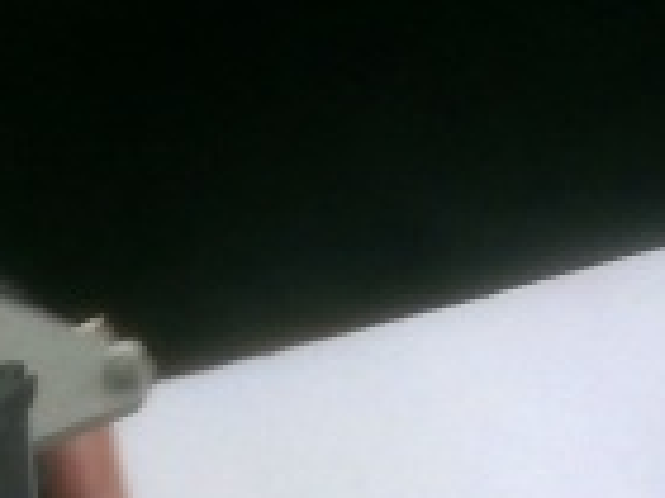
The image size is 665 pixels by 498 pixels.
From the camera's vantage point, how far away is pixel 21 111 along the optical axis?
894 mm

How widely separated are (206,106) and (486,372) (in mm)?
582

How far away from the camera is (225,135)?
3.355ft

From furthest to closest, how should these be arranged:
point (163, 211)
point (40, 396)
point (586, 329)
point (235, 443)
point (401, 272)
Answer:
point (401, 272) → point (163, 211) → point (586, 329) → point (235, 443) → point (40, 396)

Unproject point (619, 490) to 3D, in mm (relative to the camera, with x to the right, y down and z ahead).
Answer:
(112, 96, 402)

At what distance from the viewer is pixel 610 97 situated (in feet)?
4.408

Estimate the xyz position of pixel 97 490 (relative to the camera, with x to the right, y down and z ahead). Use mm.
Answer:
(-43, 45, 185)

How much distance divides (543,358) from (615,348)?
1.36 inches

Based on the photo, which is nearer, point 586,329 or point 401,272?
point 586,329

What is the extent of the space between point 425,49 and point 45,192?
0.449 meters

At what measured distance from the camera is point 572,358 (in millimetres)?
495

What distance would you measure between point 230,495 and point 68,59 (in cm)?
59.1

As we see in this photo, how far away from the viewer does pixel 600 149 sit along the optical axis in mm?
1359

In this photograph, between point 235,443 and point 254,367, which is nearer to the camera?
point 235,443

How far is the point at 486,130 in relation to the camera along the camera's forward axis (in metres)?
1.224

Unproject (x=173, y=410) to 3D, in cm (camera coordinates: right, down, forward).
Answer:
(-7.7, 7.8, 49.1)

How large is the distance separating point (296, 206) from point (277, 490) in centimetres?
68.5

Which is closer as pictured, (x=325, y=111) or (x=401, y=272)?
(x=325, y=111)

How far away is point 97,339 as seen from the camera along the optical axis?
0.476 ft

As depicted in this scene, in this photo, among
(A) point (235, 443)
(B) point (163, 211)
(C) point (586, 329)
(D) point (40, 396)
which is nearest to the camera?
(D) point (40, 396)

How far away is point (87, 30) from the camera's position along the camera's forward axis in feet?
3.024

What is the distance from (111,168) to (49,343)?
83.6cm

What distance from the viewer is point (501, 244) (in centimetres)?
129.6
